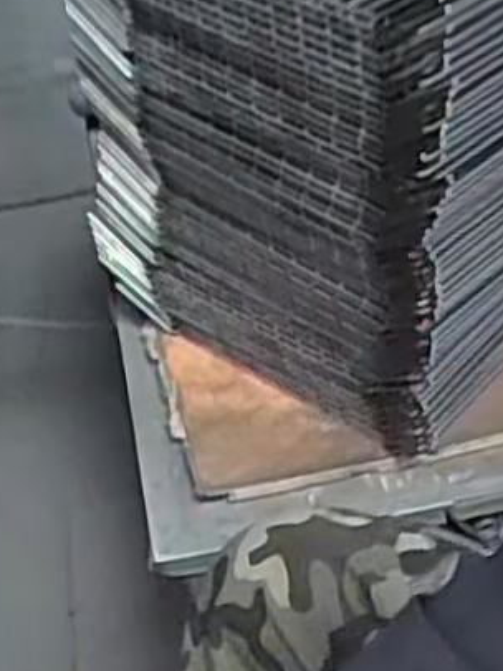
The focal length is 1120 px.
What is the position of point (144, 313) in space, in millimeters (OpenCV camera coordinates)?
(-80, -15, 860)

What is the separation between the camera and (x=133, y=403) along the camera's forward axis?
2.735 ft

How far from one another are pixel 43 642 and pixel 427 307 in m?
0.863

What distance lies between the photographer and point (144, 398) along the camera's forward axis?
2.721ft

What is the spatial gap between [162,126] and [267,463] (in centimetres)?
22.6

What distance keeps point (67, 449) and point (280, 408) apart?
582 mm

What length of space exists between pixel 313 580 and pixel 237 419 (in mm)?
193

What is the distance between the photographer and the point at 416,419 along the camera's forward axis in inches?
29.08

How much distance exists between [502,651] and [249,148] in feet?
1.159

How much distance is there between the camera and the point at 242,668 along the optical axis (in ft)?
2.062

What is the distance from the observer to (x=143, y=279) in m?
0.839

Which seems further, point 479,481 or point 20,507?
point 20,507

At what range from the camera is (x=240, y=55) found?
0.643 meters

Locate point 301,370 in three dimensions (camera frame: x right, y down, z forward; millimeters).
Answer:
(35, 24, 778)

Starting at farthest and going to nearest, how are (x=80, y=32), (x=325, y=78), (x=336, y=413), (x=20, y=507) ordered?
(x=20, y=507) → (x=336, y=413) → (x=80, y=32) → (x=325, y=78)

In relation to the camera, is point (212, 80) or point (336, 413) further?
point (336, 413)

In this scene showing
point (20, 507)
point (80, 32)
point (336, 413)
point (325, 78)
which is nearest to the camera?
point (325, 78)

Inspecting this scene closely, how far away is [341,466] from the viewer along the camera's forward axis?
2.470ft

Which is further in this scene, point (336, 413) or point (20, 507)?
point (20, 507)

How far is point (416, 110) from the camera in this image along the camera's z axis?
56.3 centimetres

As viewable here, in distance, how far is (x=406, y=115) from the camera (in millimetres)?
569

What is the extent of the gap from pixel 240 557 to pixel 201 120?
0.262m

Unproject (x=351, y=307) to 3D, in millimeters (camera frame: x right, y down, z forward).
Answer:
(63, -17, 707)
